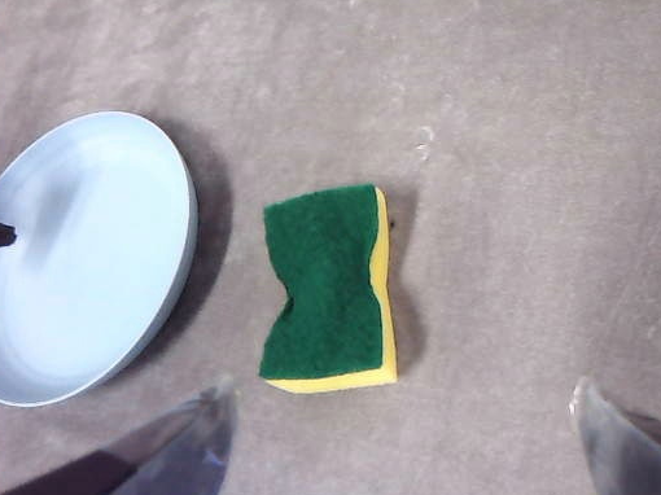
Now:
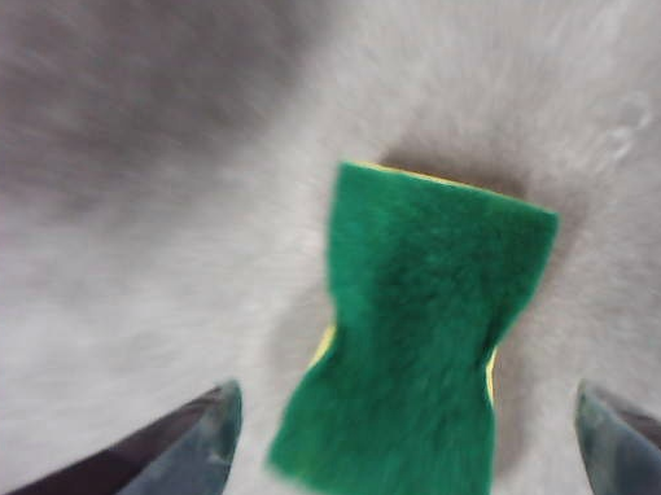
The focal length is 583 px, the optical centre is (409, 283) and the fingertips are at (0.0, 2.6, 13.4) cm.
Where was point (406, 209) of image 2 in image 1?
[298, 214]
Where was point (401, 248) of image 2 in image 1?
[301, 235]
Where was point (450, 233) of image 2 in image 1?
[322, 216]
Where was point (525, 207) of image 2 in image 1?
[356, 187]
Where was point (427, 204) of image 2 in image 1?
[307, 206]
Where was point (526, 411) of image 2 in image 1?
[419, 313]
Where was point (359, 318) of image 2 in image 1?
[295, 283]
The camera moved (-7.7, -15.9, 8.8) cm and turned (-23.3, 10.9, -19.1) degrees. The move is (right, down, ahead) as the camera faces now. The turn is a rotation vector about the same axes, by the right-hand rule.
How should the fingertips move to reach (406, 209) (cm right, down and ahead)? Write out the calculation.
Match in image 1: (298, 214)
Lens distortion: small
Corrected for the turn = (298, 214) rotated by (23.3, -10.9, 19.1) degrees = (230, -127)
Shift in y = -127 - 209 = -336 px
Pixels from centre = -127 - 283 = -410 px
Depth = (focal length * move down - pixels from centre * move ahead) / shift = (583 * (-15.9) - (-410) * 8.8) / (-336) = (-9269.7 - (-3608)) / (-336) = -5661.7 / (-336) = 16.9 cm
Right of the camera = (x - centre x) * depth / focal length = (406 - 409) * 16.9 / 583 = -0.1 cm
Down from the camera = (y - centre y) * depth / focal length = (209 - 283) * 16.9 / 583 = -2.1 cm
From the fingertips = (right, down, depth) - fingertips = (-0.1, -2.1, 16.9) - (0.0, 2.6, 13.4) = (-0.1, -4.7, 3.5) cm
Between the fingers? no
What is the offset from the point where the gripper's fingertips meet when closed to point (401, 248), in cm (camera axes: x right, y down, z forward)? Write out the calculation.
Match in image 1: (301, 235)
Lens distortion: small
Corrected for the turn = (301, 235) rotated by (23.3, -10.9, 19.1) degrees = (228, -97)
Shift in y = -97 - 248 = -345 px
Pixels from centre = -97 - 283 = -380 px
Depth = (focal length * move down - pixels from centre * move ahead) / shift = (583 * (-15.9) - (-380) * 8.8) / (-345) = (-9269.7 - (-3344)) / (-345) = -5925.7 / (-345) = 17.2 cm
Right of the camera = (x - centre x) * depth / focal length = (401 - 409) * 17.2 / 583 = -0.2 cm
Down from the camera = (y - centre y) * depth / focal length = (248 - 283) * 17.2 / 583 = -1.0 cm
From the fingertips = (right, down, depth) - fingertips = (-0.2, -1.0, 17.2) - (0.0, 2.6, 13.4) = (-0.2, -3.6, 3.8) cm
Between the fingers? no
